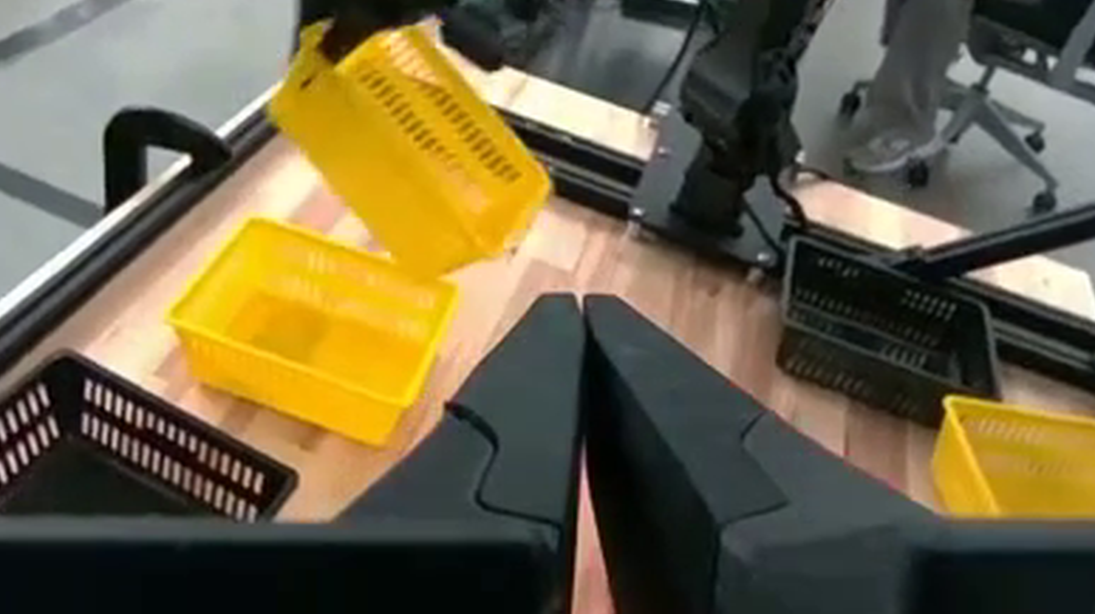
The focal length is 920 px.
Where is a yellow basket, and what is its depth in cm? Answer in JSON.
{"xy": [312, 326], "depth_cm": 60.6}
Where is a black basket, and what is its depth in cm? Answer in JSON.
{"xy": [878, 315], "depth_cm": 73.4}
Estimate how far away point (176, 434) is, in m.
0.48
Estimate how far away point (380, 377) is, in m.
0.58
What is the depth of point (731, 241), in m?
0.75
